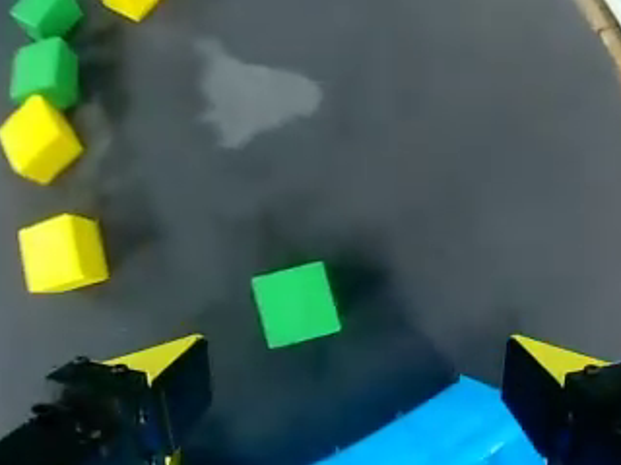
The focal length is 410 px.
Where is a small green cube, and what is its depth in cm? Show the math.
Position in the image: (294, 305)
Edges: (258, 315), (333, 295)
Span in the image = √((333 − 258)² + (315 − 295)²) = 78 px
Real span ≈ 3.0 cm
Distance = focal length × real span / span in the image = 410 × 3.0 / 78 = 15.8 cm
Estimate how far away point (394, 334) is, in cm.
18.4
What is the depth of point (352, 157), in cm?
19.6
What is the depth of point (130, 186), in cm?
17.5
